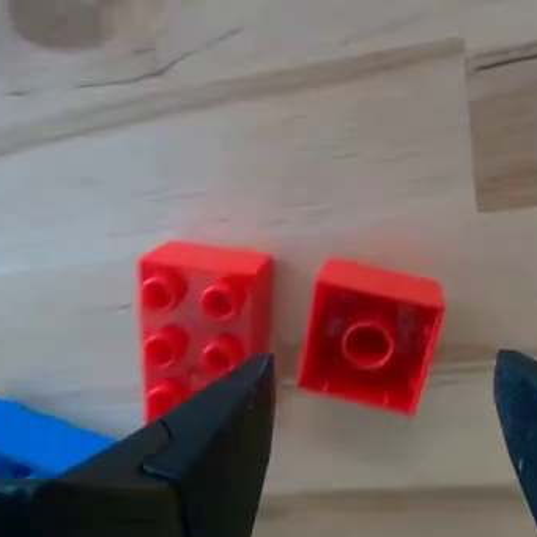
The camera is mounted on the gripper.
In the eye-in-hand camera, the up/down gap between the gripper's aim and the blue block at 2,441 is 0.045 meters down.
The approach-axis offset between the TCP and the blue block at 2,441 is 0.035 meters.
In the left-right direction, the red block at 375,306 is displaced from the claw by 0.002 meters left.
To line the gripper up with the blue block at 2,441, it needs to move 0.117 meters left.
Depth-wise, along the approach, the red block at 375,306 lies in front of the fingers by 0.026 meters.
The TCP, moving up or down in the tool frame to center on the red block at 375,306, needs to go 0.004 meters up.
